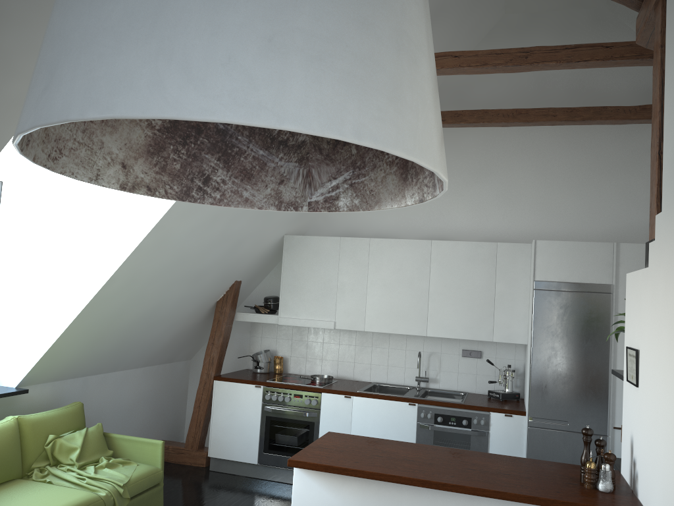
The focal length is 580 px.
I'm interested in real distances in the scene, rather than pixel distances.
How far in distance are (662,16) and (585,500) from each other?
2332 millimetres

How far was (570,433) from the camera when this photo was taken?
15.6 feet

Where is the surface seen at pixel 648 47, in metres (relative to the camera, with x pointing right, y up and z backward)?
(1.81, 1.19, -3.39)

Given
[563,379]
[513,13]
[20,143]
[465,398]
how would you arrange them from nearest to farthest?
1. [20,143]
2. [563,379]
3. [465,398]
4. [513,13]

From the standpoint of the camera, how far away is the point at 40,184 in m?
4.38

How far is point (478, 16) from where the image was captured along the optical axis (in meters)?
5.55

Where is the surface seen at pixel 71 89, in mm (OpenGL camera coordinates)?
(-323, 199, -710)

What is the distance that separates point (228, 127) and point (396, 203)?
43 centimetres

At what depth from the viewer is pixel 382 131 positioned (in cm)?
74

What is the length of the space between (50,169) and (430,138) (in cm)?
66

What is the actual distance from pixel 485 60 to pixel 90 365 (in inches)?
157

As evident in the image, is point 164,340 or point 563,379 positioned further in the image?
point 164,340

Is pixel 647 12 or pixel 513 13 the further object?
pixel 513 13

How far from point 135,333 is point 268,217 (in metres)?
1.55

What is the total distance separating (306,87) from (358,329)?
505 cm

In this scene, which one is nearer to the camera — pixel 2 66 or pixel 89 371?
pixel 2 66

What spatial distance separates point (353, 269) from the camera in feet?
18.8

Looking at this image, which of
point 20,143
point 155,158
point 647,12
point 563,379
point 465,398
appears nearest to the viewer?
point 20,143

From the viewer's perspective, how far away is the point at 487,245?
17.6ft

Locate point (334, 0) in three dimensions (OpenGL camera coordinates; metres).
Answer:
(0.00, 0.32, -0.74)

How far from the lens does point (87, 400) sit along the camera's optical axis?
198 inches

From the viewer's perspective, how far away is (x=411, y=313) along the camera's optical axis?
18.1 ft

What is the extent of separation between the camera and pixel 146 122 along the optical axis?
122 centimetres
